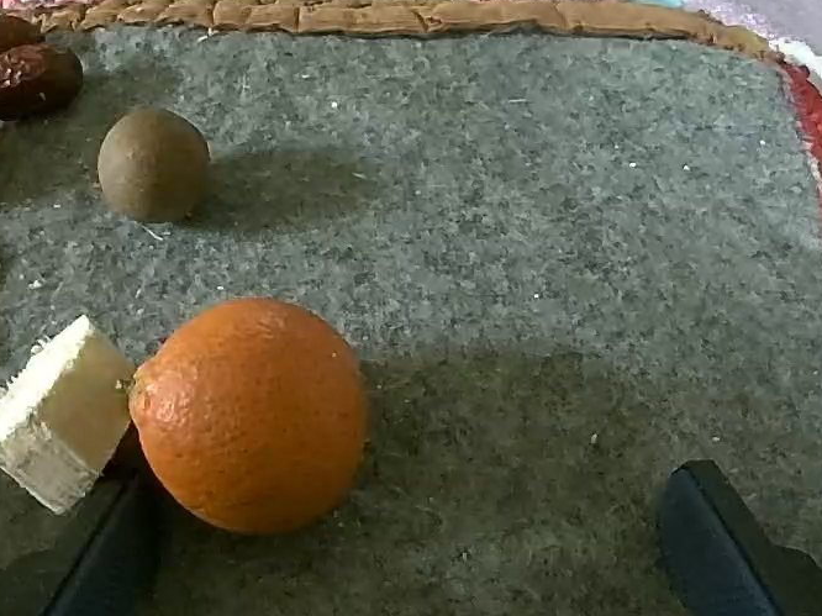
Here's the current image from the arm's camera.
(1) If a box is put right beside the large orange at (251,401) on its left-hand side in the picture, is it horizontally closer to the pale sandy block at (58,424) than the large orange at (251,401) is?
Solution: Yes.
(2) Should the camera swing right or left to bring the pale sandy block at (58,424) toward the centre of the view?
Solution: Left.
